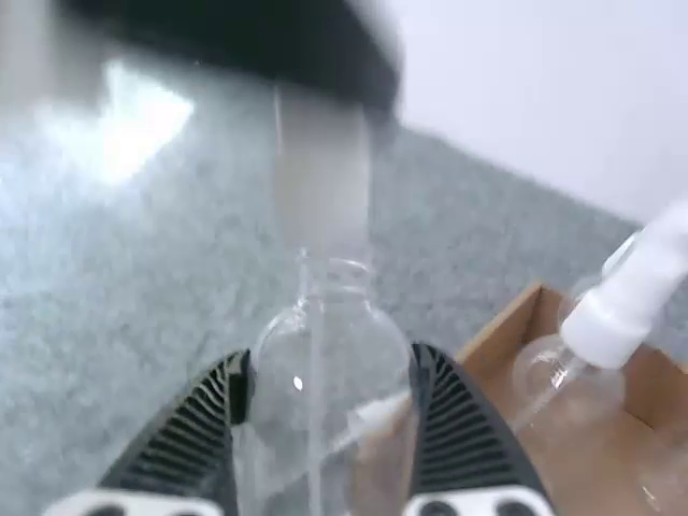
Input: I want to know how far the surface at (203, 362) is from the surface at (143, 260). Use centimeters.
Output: roughly 11.7 cm
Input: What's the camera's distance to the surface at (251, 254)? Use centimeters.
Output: roughly 39.2 cm
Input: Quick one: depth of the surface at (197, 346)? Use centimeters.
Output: roughly 31.6 cm
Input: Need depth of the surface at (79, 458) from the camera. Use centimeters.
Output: roughly 25.4 cm
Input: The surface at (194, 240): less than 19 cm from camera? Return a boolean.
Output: false
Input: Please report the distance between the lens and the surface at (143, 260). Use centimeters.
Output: roughly 37.7 cm
